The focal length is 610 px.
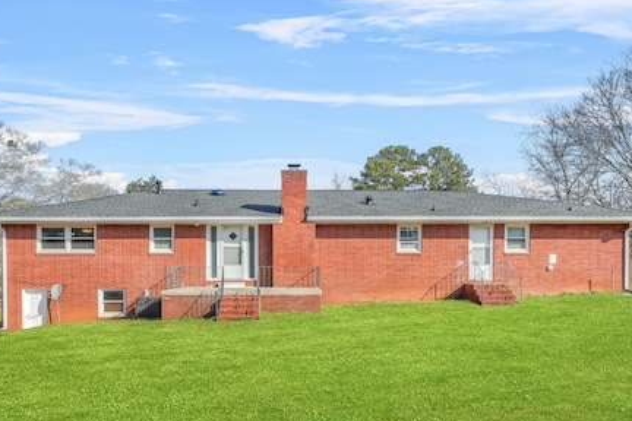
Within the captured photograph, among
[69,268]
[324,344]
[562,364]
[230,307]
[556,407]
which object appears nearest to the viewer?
[556,407]

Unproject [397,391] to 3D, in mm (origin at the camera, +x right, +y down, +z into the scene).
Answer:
(1123, 2503, 8341)

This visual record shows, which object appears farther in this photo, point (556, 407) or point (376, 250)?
point (376, 250)

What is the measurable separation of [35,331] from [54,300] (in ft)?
13.3

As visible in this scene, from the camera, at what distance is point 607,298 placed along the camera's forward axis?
18.7 meters

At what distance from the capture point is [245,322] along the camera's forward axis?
51.5ft

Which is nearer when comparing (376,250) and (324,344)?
(324,344)

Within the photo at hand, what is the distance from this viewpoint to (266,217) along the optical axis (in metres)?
19.4

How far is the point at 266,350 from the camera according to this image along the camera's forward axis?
1162 cm

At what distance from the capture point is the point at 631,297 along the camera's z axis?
1912 centimetres

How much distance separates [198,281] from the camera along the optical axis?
19.6 m

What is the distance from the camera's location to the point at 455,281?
2031cm

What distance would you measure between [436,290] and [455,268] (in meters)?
0.98

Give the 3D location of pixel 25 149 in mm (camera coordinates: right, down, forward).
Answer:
(-18948, -3928, 39940)

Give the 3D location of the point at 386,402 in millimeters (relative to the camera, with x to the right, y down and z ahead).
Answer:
(917, 2490, 7783)

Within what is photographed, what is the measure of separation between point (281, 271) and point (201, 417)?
486 inches

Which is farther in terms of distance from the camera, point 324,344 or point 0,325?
point 0,325

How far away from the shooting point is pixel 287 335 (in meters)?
13.3

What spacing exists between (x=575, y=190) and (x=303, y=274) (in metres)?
24.4

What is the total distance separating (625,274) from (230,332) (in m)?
14.3

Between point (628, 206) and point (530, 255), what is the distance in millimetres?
18373

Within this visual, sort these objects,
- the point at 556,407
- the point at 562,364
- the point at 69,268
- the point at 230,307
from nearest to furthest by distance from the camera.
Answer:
the point at 556,407 < the point at 562,364 < the point at 230,307 < the point at 69,268

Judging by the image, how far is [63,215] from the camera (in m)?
19.1
